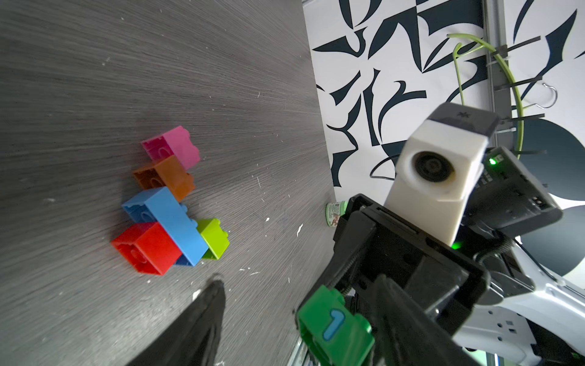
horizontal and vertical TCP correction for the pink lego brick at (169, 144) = 0.102 meters to the left / 0.036 meters up
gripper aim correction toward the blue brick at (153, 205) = 0.103 meters to the left / 0.005 meters up
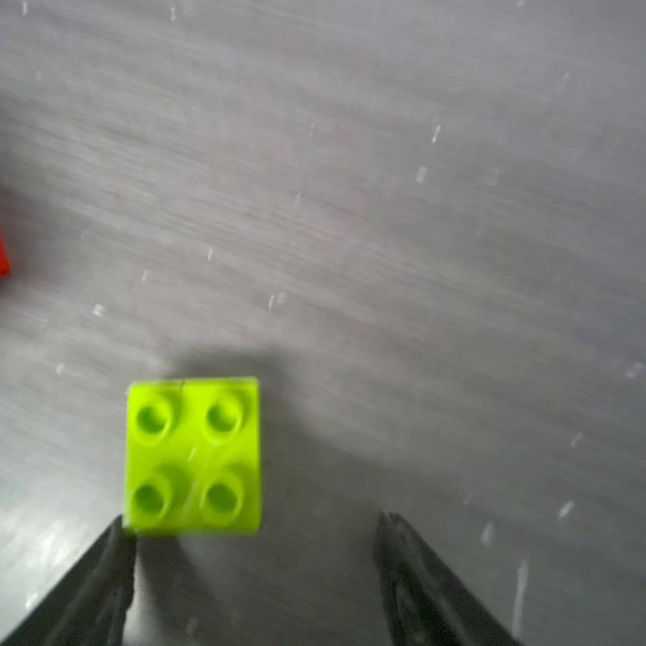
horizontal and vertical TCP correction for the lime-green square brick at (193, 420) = 0.018 meters to the left / 0.035 meters up
